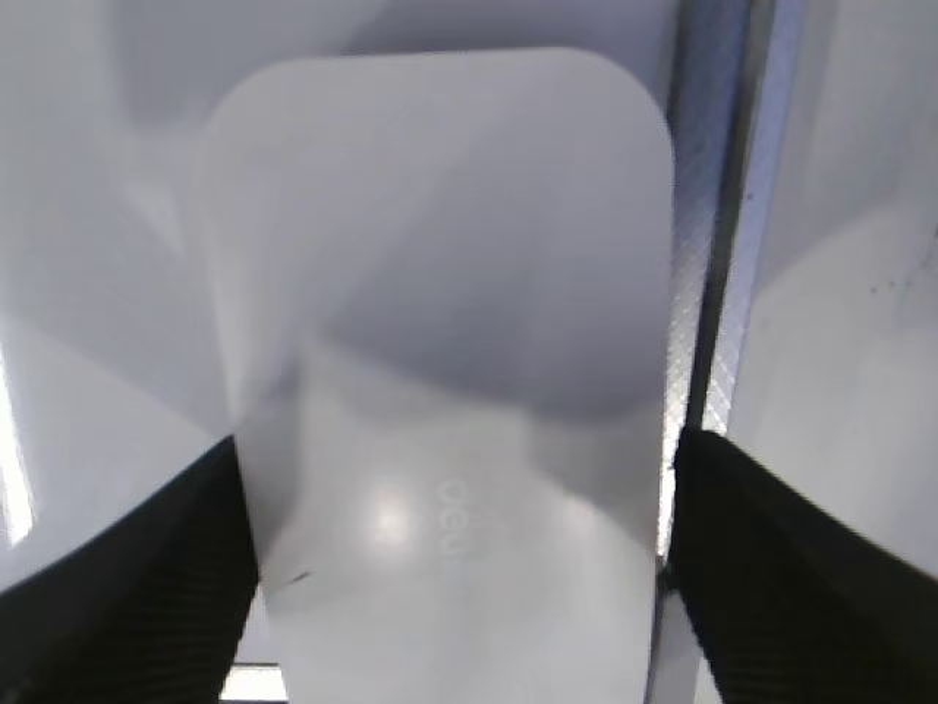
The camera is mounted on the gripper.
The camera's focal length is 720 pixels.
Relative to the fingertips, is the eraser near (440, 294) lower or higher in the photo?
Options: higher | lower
higher

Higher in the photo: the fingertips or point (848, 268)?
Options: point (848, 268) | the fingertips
point (848, 268)

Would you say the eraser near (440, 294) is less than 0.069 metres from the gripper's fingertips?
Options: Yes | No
Yes

